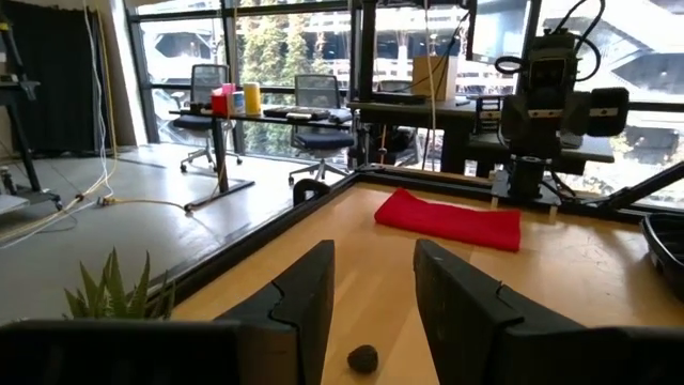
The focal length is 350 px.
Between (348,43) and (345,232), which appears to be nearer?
(345,232)

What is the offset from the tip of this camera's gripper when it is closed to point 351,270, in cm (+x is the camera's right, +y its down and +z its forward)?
(-0.2, 8.4, 37.2)

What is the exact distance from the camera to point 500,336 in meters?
0.057

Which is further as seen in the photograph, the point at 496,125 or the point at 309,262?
the point at 496,125

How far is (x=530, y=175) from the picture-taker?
688 millimetres

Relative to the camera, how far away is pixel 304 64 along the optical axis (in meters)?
3.540

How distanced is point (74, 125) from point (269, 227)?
14.074 feet

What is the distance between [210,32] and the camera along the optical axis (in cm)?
373.6

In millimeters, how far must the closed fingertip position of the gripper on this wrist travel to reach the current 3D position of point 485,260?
449

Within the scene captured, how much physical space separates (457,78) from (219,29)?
10.698ft

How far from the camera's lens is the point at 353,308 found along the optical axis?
1.327 feet

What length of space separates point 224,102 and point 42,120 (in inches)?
104.77

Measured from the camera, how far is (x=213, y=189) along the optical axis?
3214 millimetres

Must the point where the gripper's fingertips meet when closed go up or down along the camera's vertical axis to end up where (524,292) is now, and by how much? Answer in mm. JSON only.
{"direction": "down", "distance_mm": 103}

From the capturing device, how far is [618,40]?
2.543 m

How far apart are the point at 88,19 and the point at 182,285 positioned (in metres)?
4.363

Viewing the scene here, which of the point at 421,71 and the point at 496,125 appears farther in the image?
the point at 421,71

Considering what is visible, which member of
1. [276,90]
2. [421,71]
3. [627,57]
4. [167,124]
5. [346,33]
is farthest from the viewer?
[167,124]

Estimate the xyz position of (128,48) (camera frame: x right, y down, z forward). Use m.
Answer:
(-2.580, -1.751, 4.080)

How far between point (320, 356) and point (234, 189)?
328.4cm

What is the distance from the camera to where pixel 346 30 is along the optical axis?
330.0 cm

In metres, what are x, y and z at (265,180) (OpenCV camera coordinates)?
(-0.809, -0.157, 3.517)

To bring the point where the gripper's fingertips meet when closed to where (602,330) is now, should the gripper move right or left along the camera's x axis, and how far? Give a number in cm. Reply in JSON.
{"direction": "right", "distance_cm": 1.8}

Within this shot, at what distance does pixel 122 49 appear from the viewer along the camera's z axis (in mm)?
3996

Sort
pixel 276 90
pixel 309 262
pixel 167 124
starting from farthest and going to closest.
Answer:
pixel 167 124
pixel 276 90
pixel 309 262

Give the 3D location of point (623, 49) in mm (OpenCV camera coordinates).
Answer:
(2075, -1087, 2551)

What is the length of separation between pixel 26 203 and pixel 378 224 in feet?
10.273
